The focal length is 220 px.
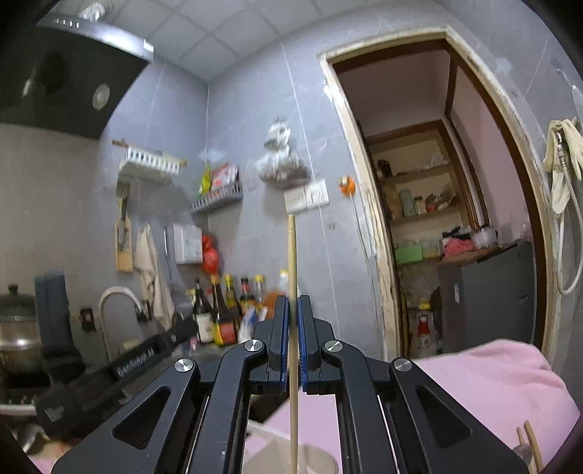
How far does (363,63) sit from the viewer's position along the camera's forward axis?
2.714 ft

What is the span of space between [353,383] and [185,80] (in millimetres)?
1596

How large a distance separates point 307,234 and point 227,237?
0.405 meters

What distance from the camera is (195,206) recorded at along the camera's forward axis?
0.980m

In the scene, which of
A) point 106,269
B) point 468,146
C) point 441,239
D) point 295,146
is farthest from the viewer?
point 441,239

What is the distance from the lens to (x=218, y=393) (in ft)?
0.184

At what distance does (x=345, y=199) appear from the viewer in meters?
0.758

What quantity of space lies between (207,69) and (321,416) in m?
1.761

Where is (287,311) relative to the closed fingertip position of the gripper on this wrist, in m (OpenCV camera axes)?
(-0.002, -0.002, -0.021)

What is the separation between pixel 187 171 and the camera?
39.79 inches

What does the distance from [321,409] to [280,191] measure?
764 millimetres

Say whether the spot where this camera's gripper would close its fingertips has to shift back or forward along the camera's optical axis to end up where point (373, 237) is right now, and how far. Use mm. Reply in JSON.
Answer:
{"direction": "forward", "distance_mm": 582}

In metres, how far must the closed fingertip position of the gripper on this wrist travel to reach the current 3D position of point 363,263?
0.641

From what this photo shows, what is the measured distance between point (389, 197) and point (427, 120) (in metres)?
0.890

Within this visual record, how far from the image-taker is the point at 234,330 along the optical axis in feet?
2.468

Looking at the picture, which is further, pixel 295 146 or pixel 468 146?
pixel 468 146

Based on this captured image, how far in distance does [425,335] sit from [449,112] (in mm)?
1844

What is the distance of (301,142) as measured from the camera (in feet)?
2.777

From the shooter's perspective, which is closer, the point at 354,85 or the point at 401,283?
the point at 354,85

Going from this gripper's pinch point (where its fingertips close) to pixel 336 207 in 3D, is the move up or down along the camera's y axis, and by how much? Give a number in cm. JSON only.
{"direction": "up", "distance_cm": 16.3}

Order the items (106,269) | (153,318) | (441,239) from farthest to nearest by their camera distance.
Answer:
(441,239), (153,318), (106,269)

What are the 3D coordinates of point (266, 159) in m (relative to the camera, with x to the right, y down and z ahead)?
(-0.088, -0.324, 0.817)

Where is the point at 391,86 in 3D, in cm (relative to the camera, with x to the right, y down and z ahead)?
(87.2, -133.1, 141.5)

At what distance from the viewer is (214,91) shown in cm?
116.7

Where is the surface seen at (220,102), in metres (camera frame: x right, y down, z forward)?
(-0.415, -0.856, 1.119)

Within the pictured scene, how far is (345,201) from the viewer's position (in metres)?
0.758

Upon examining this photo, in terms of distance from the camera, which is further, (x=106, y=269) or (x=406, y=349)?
(x=406, y=349)
